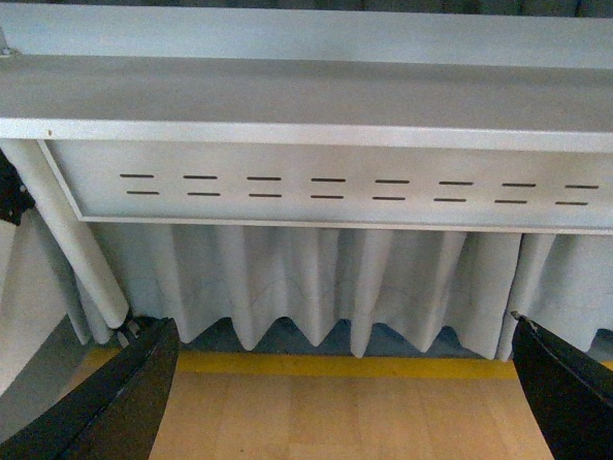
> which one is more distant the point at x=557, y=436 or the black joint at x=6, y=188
the black joint at x=6, y=188
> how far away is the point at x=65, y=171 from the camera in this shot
around 19.4 inches
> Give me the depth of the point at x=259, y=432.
around 27.3 inches
